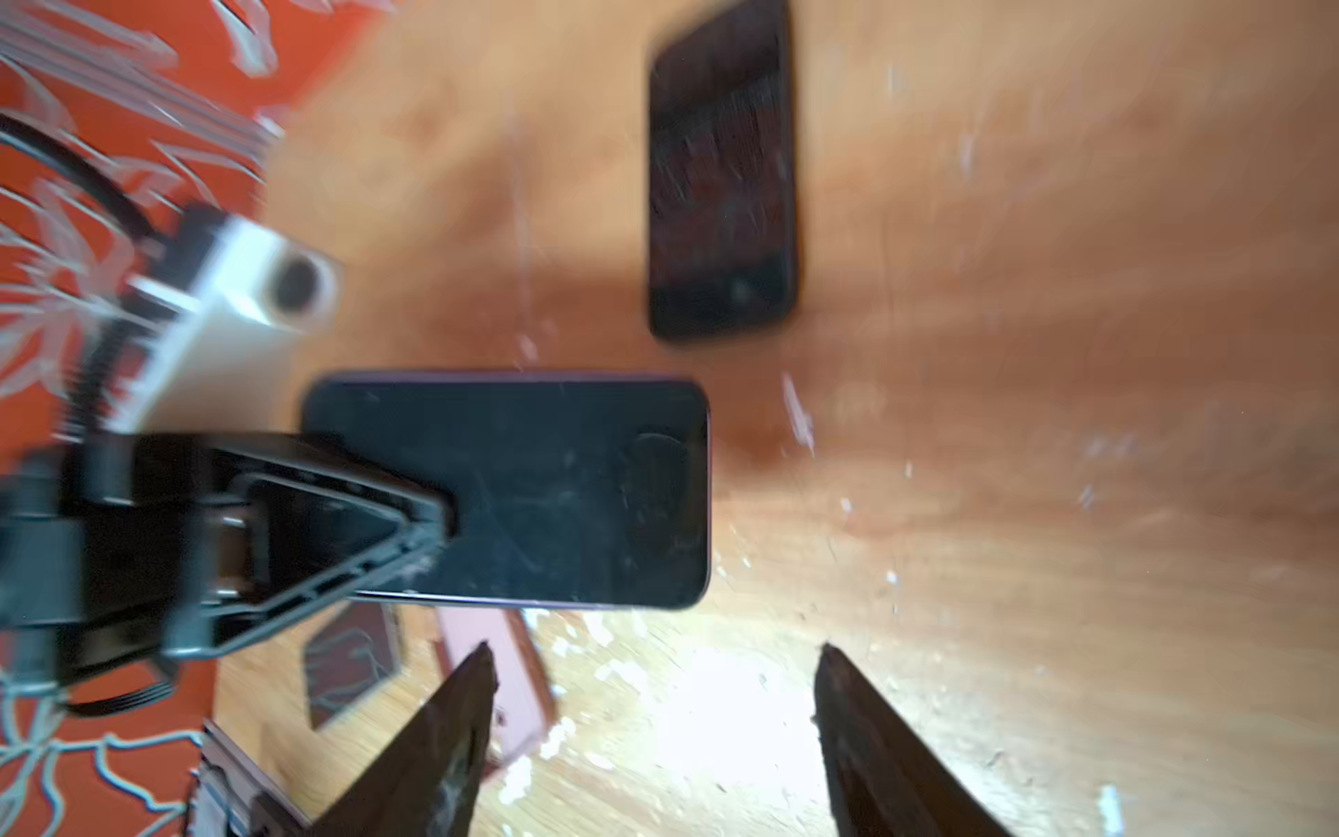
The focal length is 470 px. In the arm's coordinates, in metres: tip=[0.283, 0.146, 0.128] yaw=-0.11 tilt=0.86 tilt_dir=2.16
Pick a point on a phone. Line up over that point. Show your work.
Phone: at (569, 463)
Spot straight below the gripper: (820, 580)
Offset right in the image ≈ -0.055 m
Offset up in the image ≈ 0.042 m
Image right, in the arm's axes = (cos(yaw), sin(yaw)) = (cos(-0.11), sin(-0.11)) = (0.994, -0.110)
Image up, in the arm's axes = (-sin(yaw), cos(yaw)) = (0.110, 0.994)
Move = offset right × image right + offset up × image up = -0.055 × (0.994, -0.110) + 0.042 × (0.110, 0.994) = (-0.050, 0.048) m
Target = tip + move = (0.283, 0.146) + (-0.050, 0.048) = (0.233, 0.194) m
Distance to move = √((-0.050)² + 0.048²) = 0.069 m
Lined up to begin with (within 0.02 m)? 0.069 ≥ 0.02, so no
